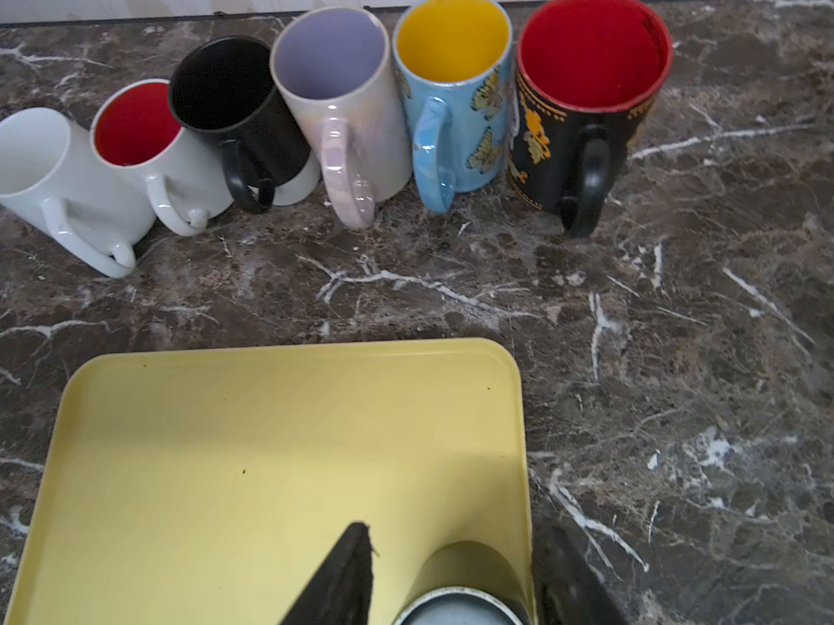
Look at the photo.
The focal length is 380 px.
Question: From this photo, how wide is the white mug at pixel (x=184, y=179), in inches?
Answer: approx. 2.5 in

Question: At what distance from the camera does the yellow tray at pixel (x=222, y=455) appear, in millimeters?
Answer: approx. 304 mm

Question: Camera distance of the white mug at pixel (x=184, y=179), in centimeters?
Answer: approx. 32.1 cm

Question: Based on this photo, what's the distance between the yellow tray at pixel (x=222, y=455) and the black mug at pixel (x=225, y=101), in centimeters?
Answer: approx. 28.1 cm

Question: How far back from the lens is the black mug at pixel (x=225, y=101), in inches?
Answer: approx. 12.8 in

